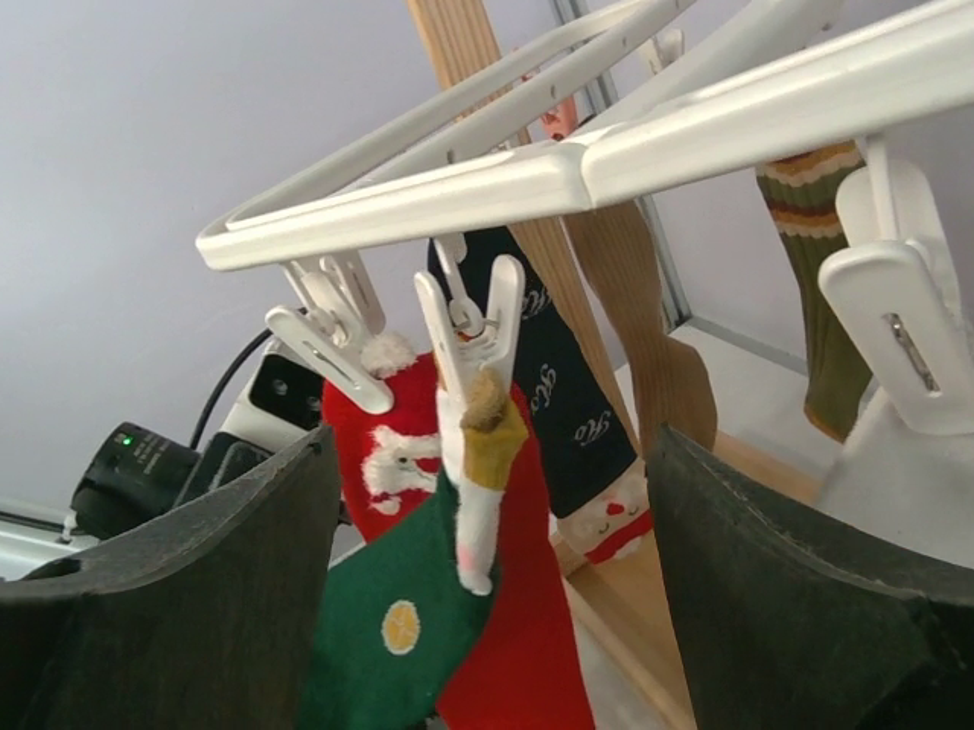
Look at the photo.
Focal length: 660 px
- I'm about to grab the white clip at x=888, y=280. How wide is it?
- 2.3 centimeters
- What's nearer the camera in this picture, the white clip at x=888, y=280 or the green sock at x=798, y=181?
- The white clip
- how far is the green fabric at x=373, y=691 from the white clip at x=888, y=280 in real life
- 19.0 centimeters
